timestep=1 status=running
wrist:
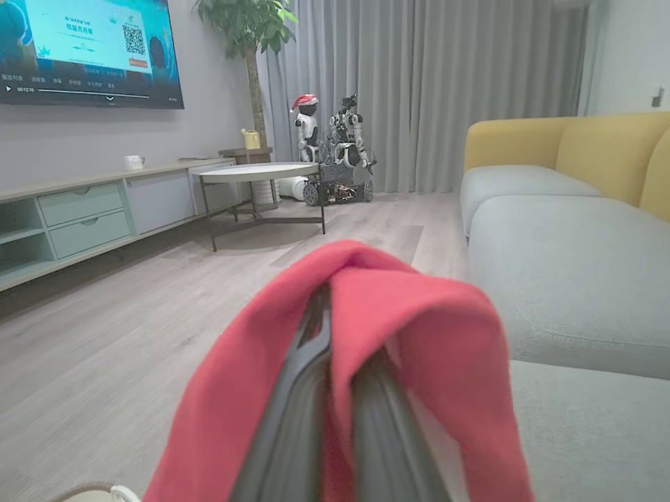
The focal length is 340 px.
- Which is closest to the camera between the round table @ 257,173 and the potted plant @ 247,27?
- The round table is closer.
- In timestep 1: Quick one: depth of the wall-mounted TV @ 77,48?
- Looks like 1.79 metres.
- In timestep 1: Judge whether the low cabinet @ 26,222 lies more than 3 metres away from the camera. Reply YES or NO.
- NO
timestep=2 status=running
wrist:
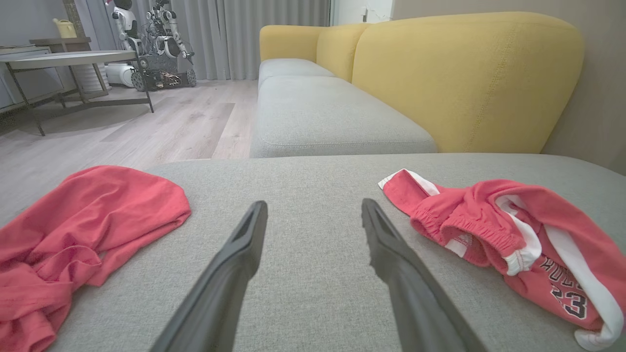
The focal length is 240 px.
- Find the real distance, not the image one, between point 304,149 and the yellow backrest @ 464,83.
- I get 0.50 metres.
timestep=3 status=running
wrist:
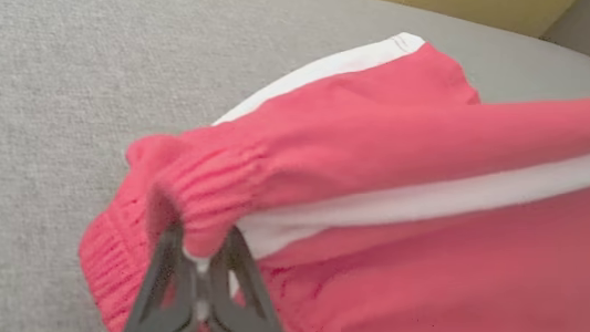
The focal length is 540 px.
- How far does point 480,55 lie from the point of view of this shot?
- Point 480,55 sits about 0.48 metres away.
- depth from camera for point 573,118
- It's 0.17 metres away.
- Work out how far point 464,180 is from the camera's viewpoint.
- I'd estimate 0.15 metres.
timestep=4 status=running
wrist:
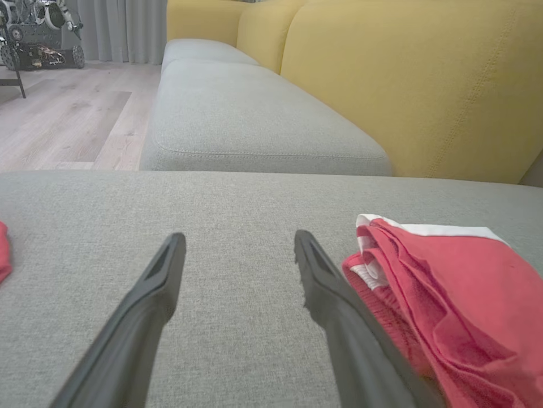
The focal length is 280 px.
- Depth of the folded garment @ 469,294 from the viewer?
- 0.18 metres from the camera.
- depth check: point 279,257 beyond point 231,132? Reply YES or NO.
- NO
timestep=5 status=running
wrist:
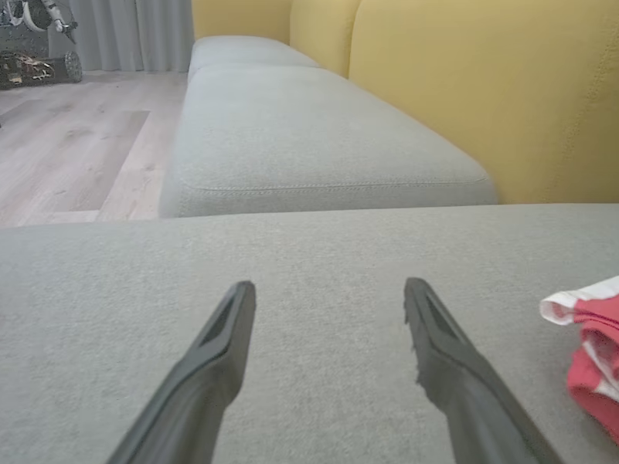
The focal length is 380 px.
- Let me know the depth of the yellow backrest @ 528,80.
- It's roughly 0.63 metres from the lens.
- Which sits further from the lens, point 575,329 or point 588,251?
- I think point 588,251.
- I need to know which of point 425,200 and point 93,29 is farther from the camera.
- It's point 93,29.
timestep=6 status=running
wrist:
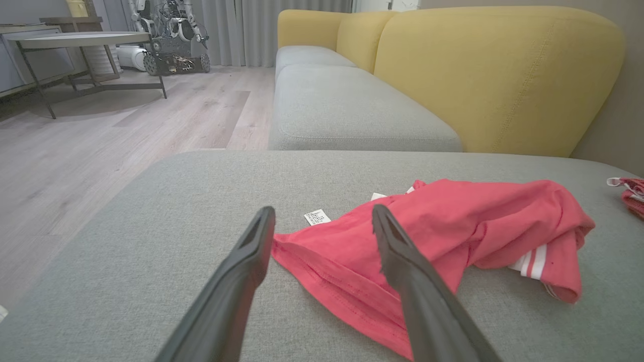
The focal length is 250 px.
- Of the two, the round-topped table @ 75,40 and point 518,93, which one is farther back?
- I'd go with the round-topped table @ 75,40.
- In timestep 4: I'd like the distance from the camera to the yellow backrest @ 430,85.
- The depth is 0.64 metres.
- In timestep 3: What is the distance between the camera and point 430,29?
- Maybe 0.48 metres.
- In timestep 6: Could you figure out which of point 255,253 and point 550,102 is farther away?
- It would be point 550,102.
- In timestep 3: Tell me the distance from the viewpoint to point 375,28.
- Its depth is about 0.43 metres.
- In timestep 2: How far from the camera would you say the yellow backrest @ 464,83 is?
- About 0.67 metres.
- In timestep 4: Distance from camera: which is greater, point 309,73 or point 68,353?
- Point 309,73 lies farther out.
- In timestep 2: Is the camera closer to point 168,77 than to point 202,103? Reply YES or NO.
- NO
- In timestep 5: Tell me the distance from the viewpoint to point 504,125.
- Roughly 0.69 metres.
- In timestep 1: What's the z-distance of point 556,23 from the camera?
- About 2.93 metres from the camera.
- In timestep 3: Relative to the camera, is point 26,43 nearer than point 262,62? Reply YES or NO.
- YES
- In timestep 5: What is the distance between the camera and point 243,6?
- I'd say 2.52 metres.
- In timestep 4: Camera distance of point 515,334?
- 0.15 metres, roughly.
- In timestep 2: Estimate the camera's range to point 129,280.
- Around 0.24 metres.
